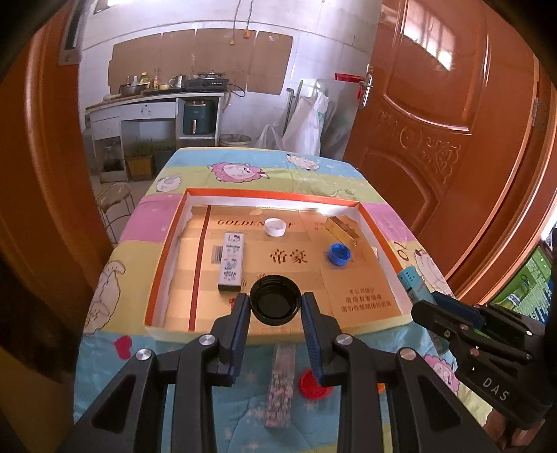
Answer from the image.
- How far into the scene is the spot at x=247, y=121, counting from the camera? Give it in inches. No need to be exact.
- 70 inches.
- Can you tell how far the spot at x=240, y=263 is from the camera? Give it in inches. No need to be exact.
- 9 inches.
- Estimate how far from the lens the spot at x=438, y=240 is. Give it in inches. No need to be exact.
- 21 inches.
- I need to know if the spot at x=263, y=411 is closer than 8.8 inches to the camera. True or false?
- True.
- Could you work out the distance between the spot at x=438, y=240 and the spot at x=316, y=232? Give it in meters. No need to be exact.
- 0.51 meters.
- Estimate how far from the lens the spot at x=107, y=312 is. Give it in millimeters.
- 165 millimeters.
